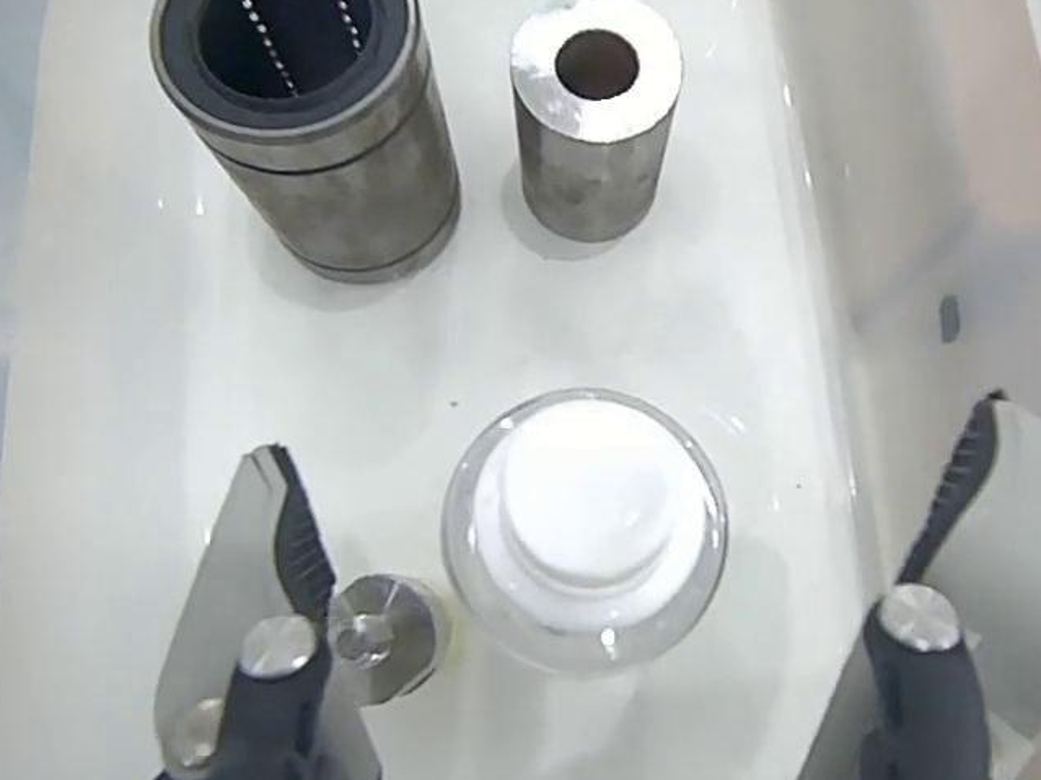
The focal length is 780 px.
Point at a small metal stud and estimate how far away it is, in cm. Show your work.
Location: (391, 629)
Opposite edges: (360, 577), (413, 690)
Apparent span = √((413 - 360)² + (690 - 577)²) = 125 px
Real span ≈ 2.5 cm
Depth = focal length · real span / apparent span = 780 · 2.5 / 125 = 15.6 cm
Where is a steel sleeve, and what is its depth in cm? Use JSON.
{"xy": [592, 126], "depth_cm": 16.9}
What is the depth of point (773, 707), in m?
0.199
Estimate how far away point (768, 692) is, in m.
0.200
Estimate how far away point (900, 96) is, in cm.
17.6
